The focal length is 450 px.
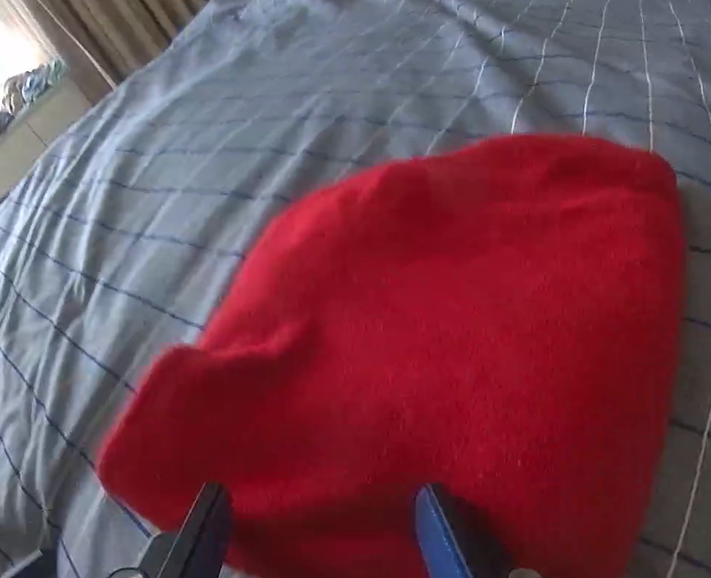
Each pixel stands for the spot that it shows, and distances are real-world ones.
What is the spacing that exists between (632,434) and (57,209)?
58.0cm

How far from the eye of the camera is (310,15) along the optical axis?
65.0 centimetres

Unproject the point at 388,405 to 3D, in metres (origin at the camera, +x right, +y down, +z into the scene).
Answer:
(0.011, 0.038, 0.145)

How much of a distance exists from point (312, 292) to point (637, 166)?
175 millimetres

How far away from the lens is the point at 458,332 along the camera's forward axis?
156mm

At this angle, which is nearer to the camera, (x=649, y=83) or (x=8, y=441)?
(x=8, y=441)

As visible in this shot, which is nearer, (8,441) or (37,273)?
(8,441)

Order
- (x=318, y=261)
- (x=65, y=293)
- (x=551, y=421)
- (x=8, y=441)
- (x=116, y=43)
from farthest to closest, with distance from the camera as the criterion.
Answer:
(x=116, y=43), (x=65, y=293), (x=8, y=441), (x=318, y=261), (x=551, y=421)

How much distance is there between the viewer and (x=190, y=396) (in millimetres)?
157

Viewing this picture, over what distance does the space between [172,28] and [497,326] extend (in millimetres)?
2182

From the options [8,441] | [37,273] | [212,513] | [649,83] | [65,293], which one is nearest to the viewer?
[212,513]

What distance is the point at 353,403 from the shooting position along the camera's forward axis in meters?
0.15

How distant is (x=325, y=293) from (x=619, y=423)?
122 mm

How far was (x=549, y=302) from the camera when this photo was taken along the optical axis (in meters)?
0.15

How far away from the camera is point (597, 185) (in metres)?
0.20

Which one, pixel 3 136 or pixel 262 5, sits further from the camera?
pixel 3 136

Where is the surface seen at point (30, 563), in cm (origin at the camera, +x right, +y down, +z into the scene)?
(-18.0, 14.3, 16.6)

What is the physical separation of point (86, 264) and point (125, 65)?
172.8cm

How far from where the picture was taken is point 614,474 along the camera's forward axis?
0.11 m

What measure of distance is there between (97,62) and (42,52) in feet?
1.37

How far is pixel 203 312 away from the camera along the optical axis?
9.88 inches

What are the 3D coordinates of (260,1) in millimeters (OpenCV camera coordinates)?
(-183, -630, 812)

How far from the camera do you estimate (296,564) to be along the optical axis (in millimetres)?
125
